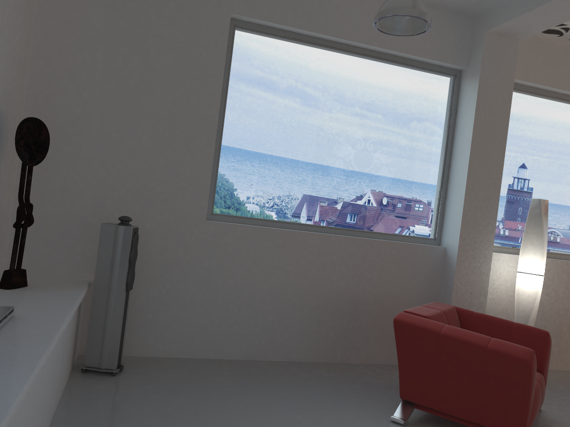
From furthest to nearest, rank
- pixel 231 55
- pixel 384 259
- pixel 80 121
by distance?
pixel 384 259
pixel 231 55
pixel 80 121

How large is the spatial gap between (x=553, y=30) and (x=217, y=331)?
4.43m

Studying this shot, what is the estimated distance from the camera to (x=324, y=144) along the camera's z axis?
15.3 feet

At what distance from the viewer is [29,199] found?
329cm

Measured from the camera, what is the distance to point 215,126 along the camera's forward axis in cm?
425

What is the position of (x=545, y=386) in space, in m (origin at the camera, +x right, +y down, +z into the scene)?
(1.93, 1.29, 3.66)

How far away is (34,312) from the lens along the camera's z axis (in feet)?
8.89

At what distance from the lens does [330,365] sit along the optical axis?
4.55m

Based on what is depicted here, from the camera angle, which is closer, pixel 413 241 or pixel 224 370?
pixel 224 370

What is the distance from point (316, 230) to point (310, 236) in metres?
0.14

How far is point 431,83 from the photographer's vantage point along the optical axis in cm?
496

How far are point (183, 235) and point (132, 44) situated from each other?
1.63 m

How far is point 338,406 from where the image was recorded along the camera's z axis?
3590mm

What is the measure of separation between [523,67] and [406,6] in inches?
101

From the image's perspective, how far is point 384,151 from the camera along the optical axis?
485cm

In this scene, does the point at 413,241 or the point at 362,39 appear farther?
the point at 413,241

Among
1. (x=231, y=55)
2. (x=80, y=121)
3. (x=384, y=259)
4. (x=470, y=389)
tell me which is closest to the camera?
(x=470, y=389)

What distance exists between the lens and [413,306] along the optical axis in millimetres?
4857

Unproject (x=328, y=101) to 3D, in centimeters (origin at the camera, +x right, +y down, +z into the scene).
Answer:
(41, -106, 466)

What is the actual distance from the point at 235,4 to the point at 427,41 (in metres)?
1.89

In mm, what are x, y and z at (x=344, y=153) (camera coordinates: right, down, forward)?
(574, -579, 4731)

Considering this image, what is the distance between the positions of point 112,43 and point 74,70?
373 mm

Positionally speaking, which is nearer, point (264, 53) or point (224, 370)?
point (224, 370)
